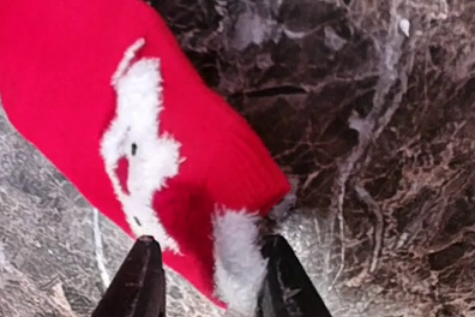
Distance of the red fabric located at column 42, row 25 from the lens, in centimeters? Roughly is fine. ~15 cm.
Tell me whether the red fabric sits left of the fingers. Yes.
